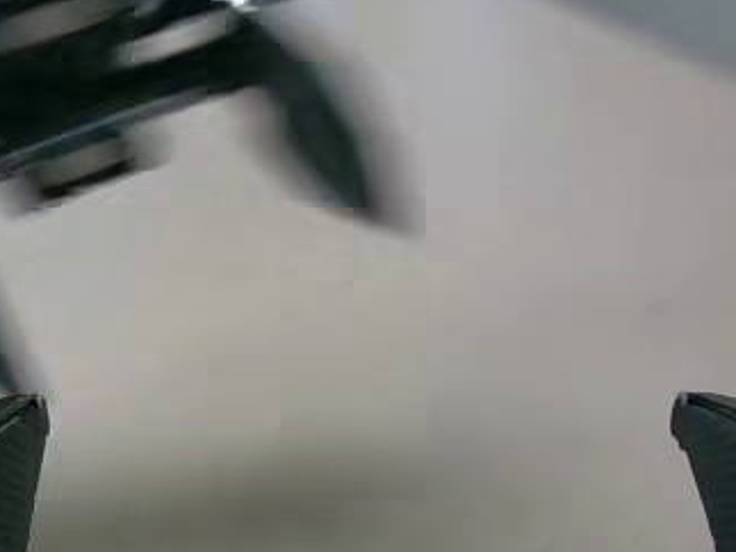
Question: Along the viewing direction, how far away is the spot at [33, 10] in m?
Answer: 0.175 meters

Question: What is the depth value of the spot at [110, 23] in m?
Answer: 0.185 meters

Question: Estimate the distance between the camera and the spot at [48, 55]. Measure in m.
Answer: 0.184 meters

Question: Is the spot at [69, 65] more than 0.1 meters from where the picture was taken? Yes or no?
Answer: Yes

